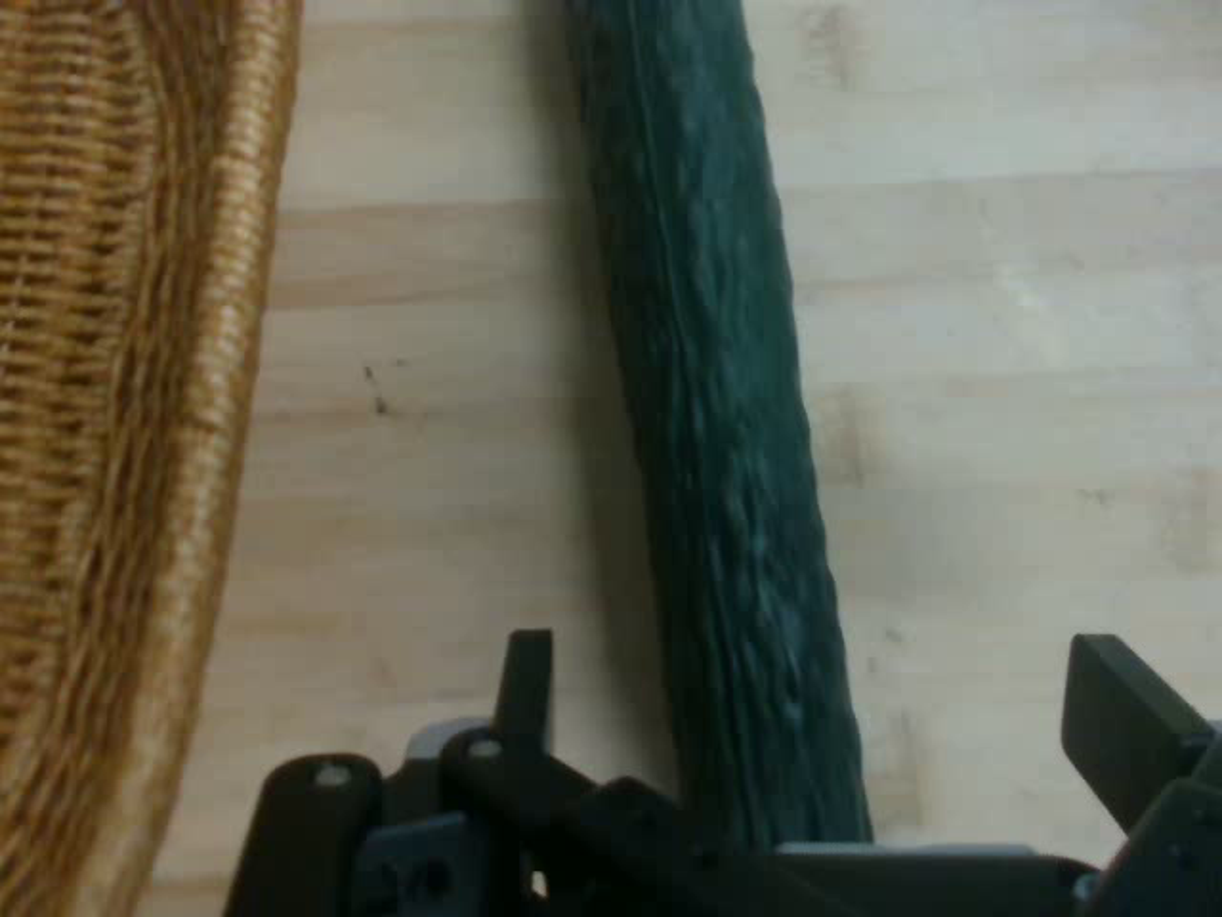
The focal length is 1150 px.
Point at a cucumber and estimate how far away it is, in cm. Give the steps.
Position in the image: (705, 383)
Edge pixels: (635, 433), (805, 408)
Size in the image = √((805 − 635)² + (433 − 408)²) = 172 px
True size ≈ 3.4 cm
Depth = focal length × true size / size in the image = 1150 × 3.4 / 172 = 22.7 cm
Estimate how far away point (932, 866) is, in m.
0.106
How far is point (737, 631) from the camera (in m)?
0.213
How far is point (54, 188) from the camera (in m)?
0.258
